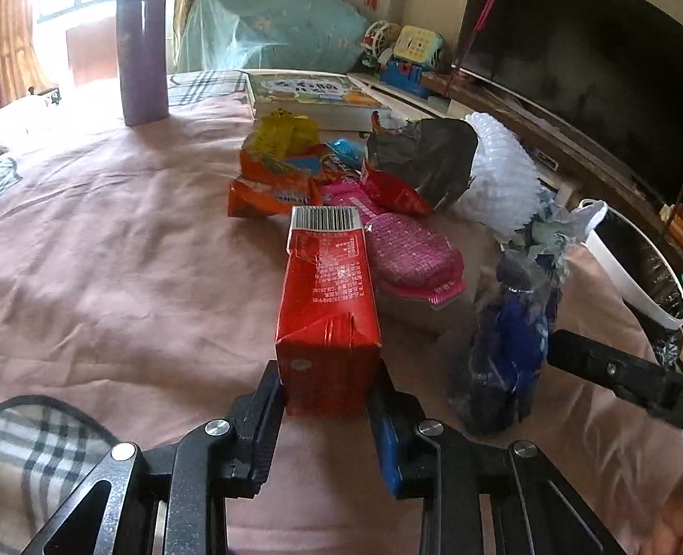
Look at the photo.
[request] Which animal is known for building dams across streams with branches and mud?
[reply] The beaver
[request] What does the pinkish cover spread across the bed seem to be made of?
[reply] Woven fabric
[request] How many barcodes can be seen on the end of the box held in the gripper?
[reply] There is one barcode.
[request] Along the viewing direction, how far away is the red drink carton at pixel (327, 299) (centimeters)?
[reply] 11.0 cm.
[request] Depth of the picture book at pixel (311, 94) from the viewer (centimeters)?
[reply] 33.6 cm.
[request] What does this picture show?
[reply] A black two-jawed gripper holds a red box above a pinkish bed cover, with colourful wrappers, a book and other household items behind it.
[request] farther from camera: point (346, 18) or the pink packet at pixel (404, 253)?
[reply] Point (346, 18).
